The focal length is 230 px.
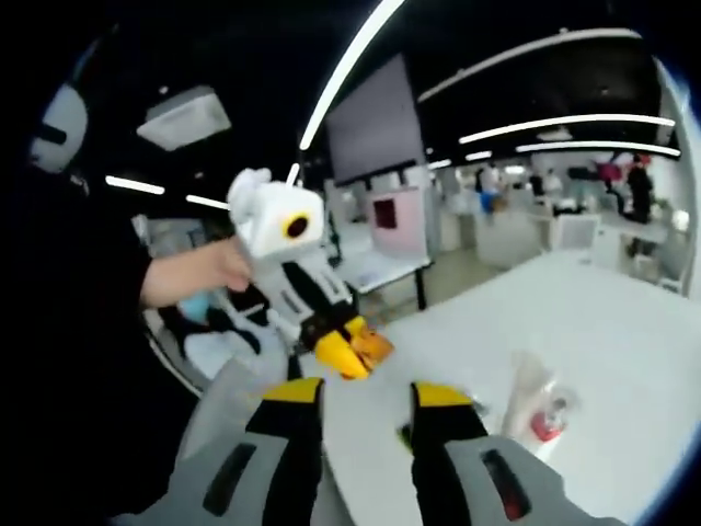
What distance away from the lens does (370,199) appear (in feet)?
3.032

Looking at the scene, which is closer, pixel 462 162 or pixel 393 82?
pixel 393 82

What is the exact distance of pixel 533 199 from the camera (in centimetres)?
287.9

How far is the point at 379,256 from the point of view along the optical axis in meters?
0.875

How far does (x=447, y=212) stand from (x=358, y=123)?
3.009 metres

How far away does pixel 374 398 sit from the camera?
0.409 m

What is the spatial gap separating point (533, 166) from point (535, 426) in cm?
522.1

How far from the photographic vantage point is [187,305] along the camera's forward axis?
2.038 ft

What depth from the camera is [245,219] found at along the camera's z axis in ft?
0.578

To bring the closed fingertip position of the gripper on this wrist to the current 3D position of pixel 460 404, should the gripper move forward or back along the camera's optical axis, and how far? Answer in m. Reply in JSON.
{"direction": "back", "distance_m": 0.048}

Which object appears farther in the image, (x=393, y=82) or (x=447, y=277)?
(x=447, y=277)

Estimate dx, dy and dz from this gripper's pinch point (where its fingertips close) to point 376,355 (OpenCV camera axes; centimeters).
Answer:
(-0.1, 1.2, 6.0)

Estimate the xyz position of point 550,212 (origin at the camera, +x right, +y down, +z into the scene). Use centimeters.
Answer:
(206.0, -69.8, 190.2)

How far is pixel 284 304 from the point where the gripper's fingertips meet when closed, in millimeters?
103

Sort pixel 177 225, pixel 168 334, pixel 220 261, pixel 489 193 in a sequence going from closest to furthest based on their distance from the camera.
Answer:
pixel 220 261
pixel 168 334
pixel 489 193
pixel 177 225

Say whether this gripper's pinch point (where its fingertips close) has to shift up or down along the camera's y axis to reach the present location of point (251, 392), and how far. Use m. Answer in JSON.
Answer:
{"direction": "down", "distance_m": 0.127}

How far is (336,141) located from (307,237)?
2.818 feet

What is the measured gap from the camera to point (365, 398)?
41.5cm

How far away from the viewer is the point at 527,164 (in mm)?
3505

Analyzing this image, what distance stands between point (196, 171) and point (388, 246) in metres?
4.520

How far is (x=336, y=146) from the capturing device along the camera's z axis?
881 millimetres

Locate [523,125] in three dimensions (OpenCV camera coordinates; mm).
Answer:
(3192, -3014, 3137)

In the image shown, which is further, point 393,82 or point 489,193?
point 489,193

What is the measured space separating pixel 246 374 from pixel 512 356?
52.0cm

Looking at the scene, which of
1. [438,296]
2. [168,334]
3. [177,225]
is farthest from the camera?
[177,225]

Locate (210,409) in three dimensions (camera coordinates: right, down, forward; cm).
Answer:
(-19.6, 17.1, 21.2)

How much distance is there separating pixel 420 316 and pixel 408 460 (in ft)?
1.507
